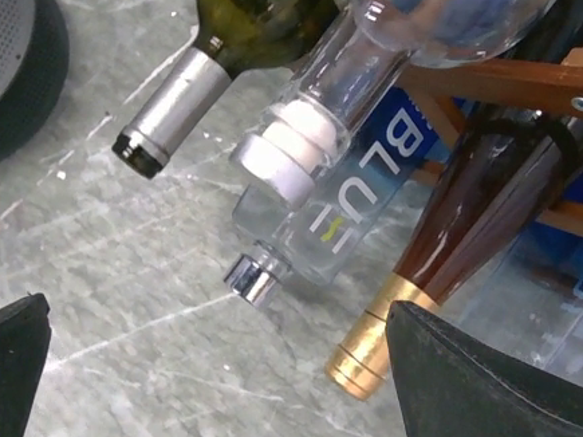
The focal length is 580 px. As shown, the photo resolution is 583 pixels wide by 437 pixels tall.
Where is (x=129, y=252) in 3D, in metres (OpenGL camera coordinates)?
(-0.127, -0.027, -0.443)

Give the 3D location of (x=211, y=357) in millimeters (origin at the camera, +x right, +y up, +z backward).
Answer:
(-60, -103, -426)

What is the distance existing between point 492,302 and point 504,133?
17.5cm

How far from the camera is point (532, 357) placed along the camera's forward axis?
0.420 metres

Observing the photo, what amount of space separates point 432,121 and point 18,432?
27.5 centimetres

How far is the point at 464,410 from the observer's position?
99mm

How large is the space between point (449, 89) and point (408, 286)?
0.310 feet

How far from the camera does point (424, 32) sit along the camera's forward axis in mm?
217

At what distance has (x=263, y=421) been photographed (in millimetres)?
416

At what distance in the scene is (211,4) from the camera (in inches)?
11.83

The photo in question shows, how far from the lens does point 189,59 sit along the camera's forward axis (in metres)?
0.298

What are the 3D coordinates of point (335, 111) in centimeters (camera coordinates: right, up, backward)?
(1.5, 3.8, -21.3)

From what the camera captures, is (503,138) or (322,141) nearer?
(322,141)

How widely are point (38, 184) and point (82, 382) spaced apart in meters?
0.163

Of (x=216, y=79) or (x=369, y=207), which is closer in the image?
(x=216, y=79)

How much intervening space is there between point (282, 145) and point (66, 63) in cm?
34.2

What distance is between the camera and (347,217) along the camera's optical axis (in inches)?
14.06

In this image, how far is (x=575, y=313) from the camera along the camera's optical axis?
1.255ft

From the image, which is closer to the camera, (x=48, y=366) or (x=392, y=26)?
(x=392, y=26)

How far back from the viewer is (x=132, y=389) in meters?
0.422

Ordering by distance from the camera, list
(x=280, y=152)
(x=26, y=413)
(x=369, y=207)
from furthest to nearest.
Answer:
1. (x=369, y=207)
2. (x=280, y=152)
3. (x=26, y=413)

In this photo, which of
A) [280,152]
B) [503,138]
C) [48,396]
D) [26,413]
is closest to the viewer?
[26,413]
